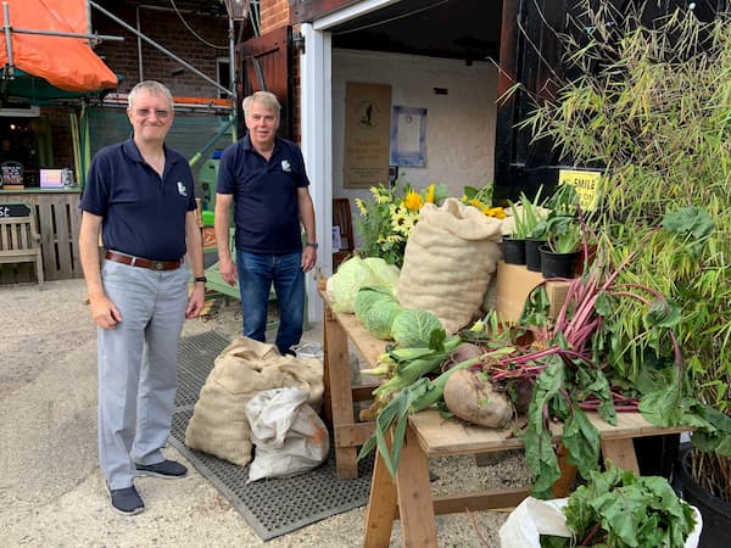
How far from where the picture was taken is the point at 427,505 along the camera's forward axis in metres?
1.82

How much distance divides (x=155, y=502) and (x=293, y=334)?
1497 mm

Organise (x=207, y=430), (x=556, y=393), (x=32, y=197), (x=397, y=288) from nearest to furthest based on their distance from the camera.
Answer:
1. (x=556, y=393)
2. (x=397, y=288)
3. (x=207, y=430)
4. (x=32, y=197)

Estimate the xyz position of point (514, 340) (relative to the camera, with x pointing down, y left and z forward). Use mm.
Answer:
(217, -488, 1999)

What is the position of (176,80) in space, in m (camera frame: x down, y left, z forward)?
(-3.21, 3.15, 10.15)

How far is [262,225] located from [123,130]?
5.26 m

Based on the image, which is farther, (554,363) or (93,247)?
(93,247)

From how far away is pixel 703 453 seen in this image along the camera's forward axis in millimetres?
2020

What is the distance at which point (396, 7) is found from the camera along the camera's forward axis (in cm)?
435

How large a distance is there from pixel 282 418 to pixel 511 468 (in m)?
1.25

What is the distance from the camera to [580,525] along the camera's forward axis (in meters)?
1.59

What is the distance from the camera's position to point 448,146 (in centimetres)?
783

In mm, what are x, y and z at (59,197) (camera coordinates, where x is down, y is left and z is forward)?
(-905, 3642, 7262)

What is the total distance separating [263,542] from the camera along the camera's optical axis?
2586mm

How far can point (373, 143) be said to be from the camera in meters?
7.38

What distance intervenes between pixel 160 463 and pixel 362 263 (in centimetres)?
145

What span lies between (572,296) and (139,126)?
192 cm

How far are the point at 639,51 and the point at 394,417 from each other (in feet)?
4.66

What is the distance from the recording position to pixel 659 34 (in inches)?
96.0

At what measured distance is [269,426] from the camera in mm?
2951

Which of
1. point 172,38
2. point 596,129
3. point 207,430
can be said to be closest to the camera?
point 596,129

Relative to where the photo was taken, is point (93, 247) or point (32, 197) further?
point (32, 197)

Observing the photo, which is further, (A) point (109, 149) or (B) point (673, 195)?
(A) point (109, 149)
